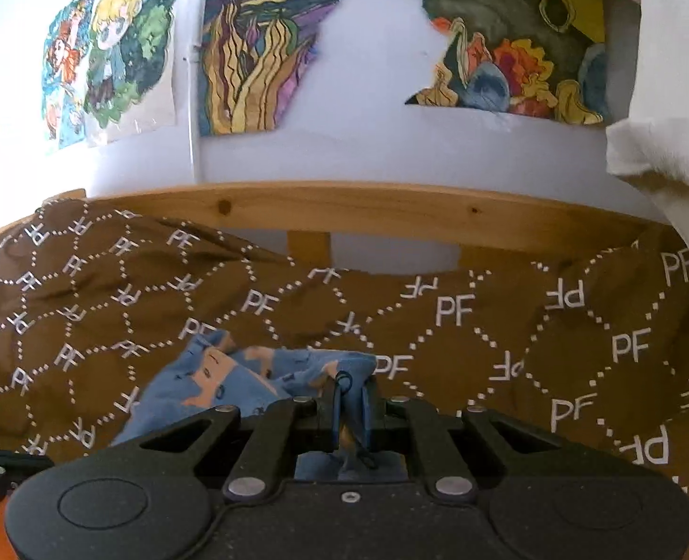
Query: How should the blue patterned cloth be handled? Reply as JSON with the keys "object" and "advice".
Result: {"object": "blue patterned cloth", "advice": "Pinch a fold gently and lift slowly so it doesn't snag or slip."}
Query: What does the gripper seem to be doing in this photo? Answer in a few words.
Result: Picking up a cloth
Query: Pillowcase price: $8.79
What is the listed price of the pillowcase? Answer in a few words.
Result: $8.79
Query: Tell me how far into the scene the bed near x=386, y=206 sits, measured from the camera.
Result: 35.3 cm
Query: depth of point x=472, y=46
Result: 31.8 cm
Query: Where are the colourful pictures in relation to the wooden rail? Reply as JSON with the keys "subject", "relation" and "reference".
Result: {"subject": "colourful pictures", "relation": "on the wall above", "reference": "wooden rail"}
